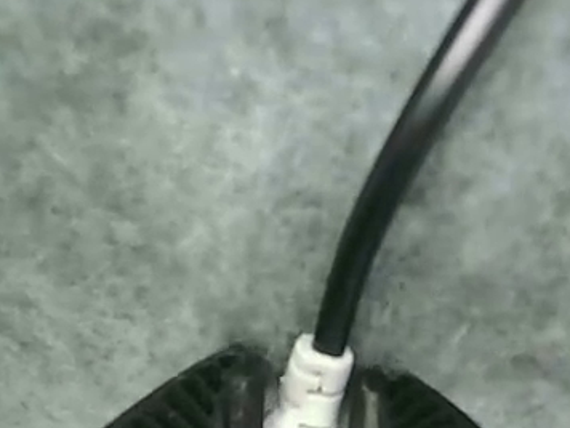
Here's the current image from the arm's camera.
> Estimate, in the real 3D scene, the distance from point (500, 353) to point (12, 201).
Straight line: 7.8 cm.
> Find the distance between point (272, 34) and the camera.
Estimated at 9.0 cm.
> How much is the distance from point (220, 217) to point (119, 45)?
It comes to 2.7 cm.
